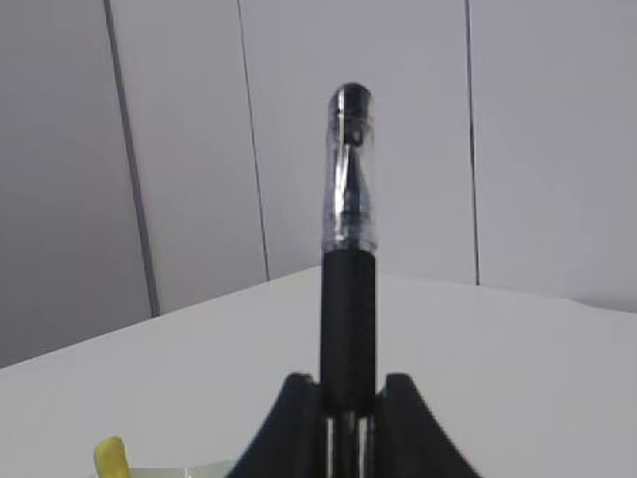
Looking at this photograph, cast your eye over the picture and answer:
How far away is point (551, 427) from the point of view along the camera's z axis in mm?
517

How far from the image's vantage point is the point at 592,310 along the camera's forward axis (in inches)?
30.52

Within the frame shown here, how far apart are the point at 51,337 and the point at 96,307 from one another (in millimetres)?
100

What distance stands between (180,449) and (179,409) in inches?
2.96

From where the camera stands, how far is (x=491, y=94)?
852 mm

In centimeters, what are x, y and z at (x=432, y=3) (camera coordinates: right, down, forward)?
(14.5, -29.9, 88.4)

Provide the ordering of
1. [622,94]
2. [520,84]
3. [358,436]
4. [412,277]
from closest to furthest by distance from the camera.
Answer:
[358,436] → [622,94] → [520,84] → [412,277]

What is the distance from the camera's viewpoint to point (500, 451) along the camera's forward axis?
1.603 ft

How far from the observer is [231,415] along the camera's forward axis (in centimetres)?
59.0

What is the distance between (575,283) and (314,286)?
0.354m

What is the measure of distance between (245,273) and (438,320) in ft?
1.804

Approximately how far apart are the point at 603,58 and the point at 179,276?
93.6 centimetres

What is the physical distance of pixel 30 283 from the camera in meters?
1.323

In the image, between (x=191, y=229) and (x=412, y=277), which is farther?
(x=191, y=229)

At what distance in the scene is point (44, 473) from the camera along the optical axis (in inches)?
20.65

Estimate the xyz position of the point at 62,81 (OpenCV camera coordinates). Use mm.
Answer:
(-476, -295, 1336)

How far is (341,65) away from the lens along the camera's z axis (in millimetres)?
1009

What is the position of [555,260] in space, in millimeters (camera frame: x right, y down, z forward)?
(290, 27, 838)

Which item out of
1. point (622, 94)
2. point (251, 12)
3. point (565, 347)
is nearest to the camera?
point (565, 347)

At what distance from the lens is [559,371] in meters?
0.619

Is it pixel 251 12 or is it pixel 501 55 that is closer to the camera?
pixel 501 55

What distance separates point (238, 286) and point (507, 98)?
0.645 metres
